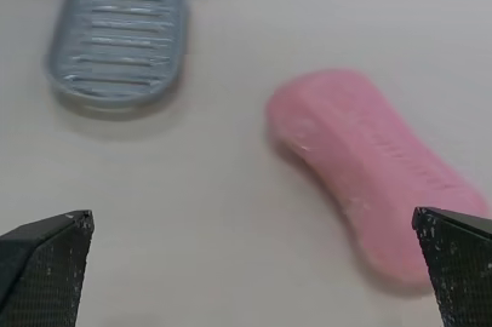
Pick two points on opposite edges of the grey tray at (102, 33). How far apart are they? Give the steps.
Actual span ≈ 5.9 cm
Opposite edges: (54, 30), (184, 40)
Span in pixels = √((184 − 54)² + (40 − 30)²) = 130 px
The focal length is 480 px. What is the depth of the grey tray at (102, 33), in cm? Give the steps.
Depth = focal length × actual span ÷ span in pixels = 480 × 5.9 ÷ 130 = 21.8 cm
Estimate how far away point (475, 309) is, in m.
0.080
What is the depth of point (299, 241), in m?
0.159
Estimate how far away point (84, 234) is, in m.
0.097
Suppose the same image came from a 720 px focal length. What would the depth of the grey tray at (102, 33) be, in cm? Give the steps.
Depth = focal length × actual span ÷ span in pixels = 720 × 5.9 ÷ 130 = 32.7 cm
